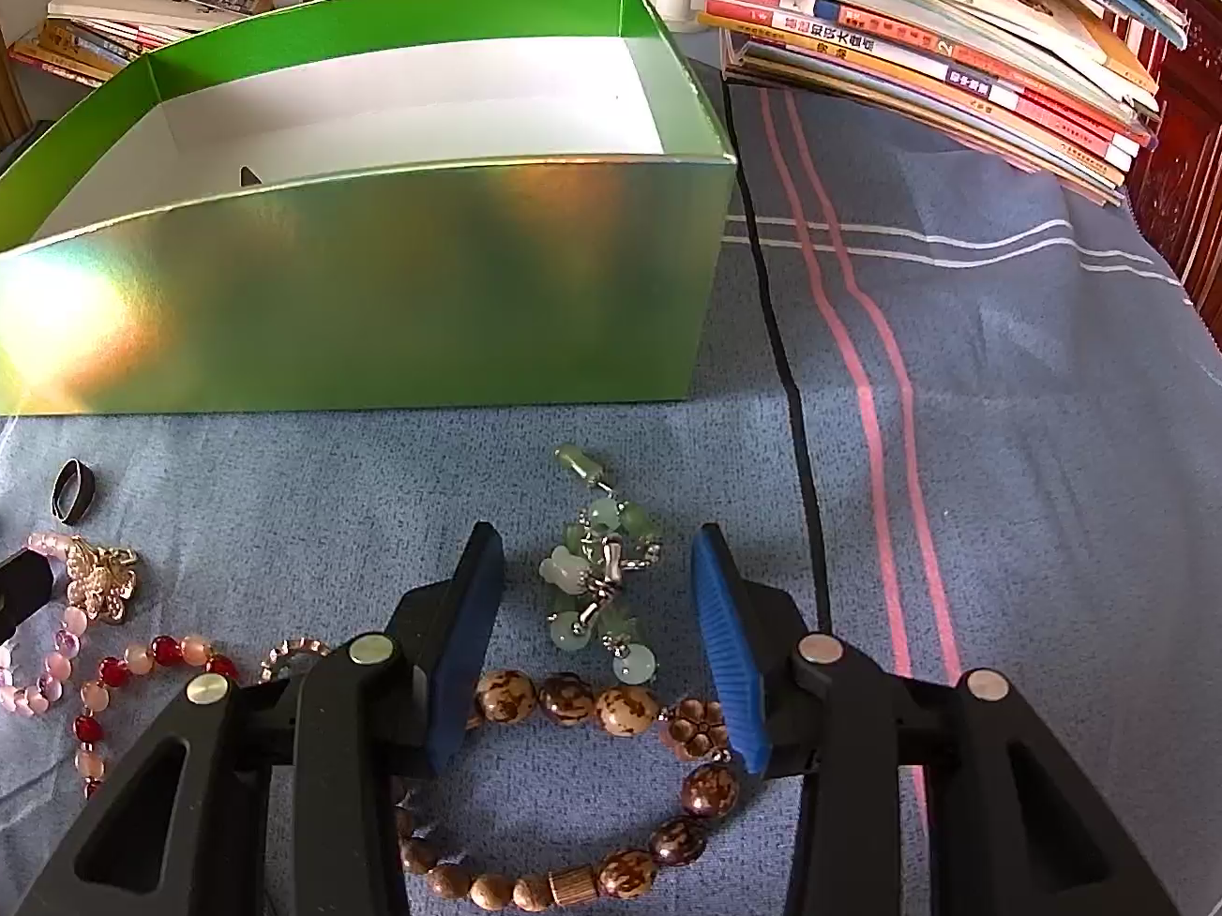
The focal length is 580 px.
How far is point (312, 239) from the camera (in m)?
0.106
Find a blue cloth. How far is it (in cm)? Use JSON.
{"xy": [1052, 495], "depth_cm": 14.0}
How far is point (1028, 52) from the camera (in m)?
0.210
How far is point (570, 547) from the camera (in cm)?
13.0
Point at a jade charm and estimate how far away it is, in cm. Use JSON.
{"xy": [614, 537], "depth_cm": 12.9}
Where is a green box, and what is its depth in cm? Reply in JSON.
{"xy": [494, 169], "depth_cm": 9.8}
